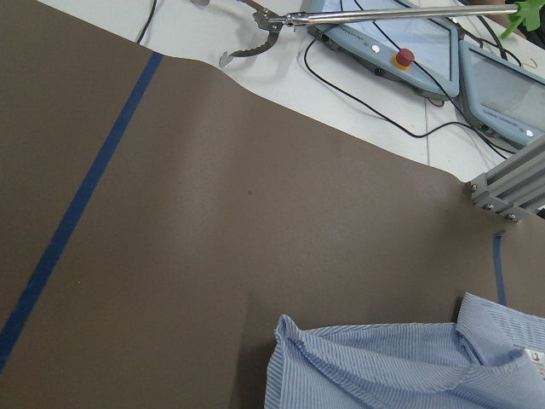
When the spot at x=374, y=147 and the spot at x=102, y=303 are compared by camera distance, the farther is the spot at x=374, y=147.
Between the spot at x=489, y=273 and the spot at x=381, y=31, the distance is 46.9 centimetres.
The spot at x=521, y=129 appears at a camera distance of 71.6 centimetres.
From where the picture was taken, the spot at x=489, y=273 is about 40.8 centimetres away.
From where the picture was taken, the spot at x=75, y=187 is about 28.9 centimetres away.
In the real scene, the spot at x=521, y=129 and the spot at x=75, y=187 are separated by 74.3 centimetres, point to point.
